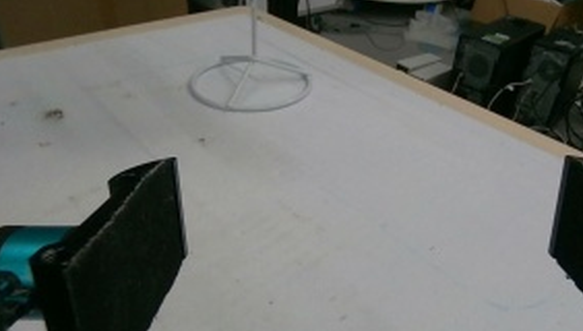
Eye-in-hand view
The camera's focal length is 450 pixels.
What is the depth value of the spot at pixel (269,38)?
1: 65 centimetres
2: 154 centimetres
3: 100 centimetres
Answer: 1
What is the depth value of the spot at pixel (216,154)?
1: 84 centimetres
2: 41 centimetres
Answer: 2
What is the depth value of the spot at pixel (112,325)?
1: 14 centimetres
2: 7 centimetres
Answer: 2
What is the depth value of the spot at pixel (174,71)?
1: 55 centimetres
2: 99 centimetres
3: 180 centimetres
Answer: 1
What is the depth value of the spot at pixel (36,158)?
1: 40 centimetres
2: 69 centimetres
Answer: 1
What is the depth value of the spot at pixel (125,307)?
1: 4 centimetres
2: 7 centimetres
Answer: 2
